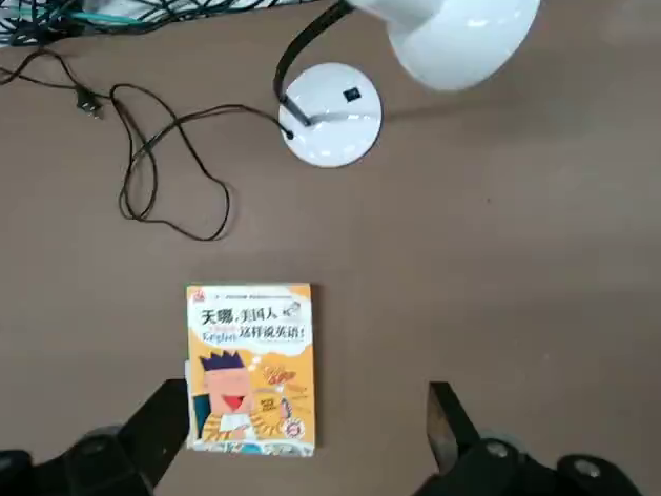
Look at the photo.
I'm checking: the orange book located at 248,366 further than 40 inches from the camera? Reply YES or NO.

NO

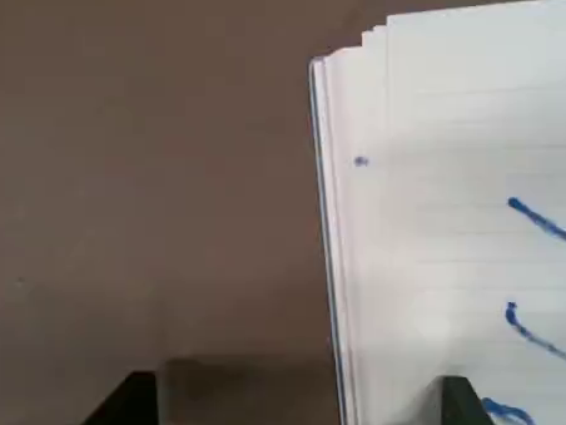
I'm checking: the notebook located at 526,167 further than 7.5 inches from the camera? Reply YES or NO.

NO

